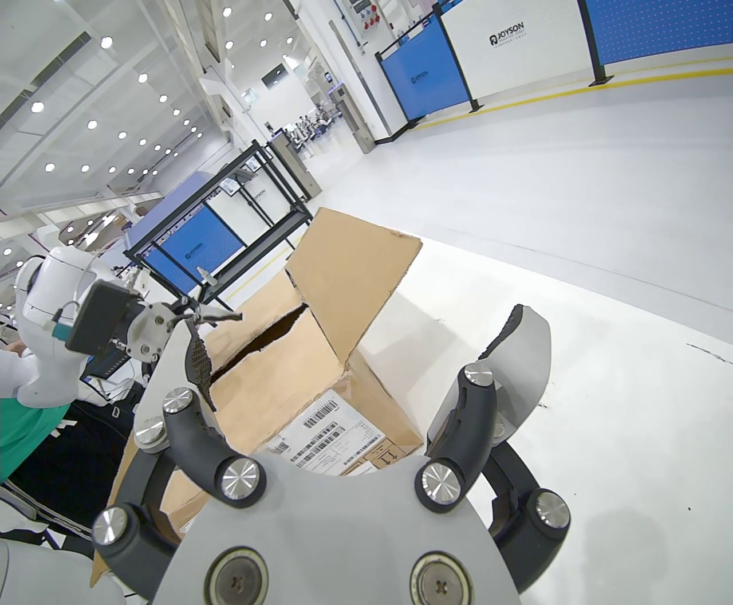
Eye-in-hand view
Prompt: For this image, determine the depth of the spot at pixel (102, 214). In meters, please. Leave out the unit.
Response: 4.73

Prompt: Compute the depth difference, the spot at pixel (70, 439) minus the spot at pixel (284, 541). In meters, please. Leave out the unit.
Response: 0.69

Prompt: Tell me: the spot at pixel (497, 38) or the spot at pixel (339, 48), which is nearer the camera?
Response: spot at pixel (497, 38)

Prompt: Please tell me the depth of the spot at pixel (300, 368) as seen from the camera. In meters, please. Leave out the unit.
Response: 0.26

